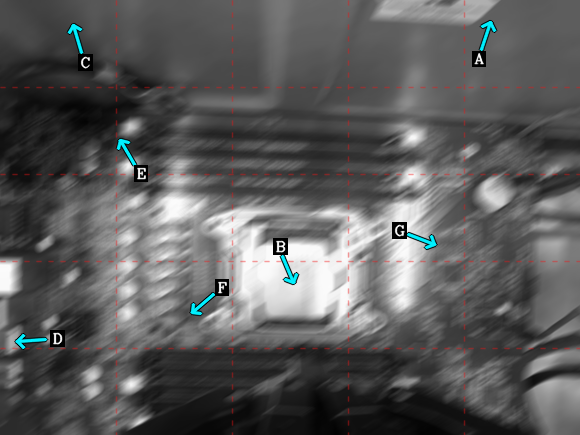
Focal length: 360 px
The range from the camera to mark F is 0.21 meters.
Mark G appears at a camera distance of 0.21 meters.
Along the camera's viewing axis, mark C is 0.12 meters out.
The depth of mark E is 0.20 meters.
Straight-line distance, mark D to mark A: 0.25 meters.
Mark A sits 0.11 meters from the camera.
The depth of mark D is 0.19 meters.
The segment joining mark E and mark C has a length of 0.09 meters.
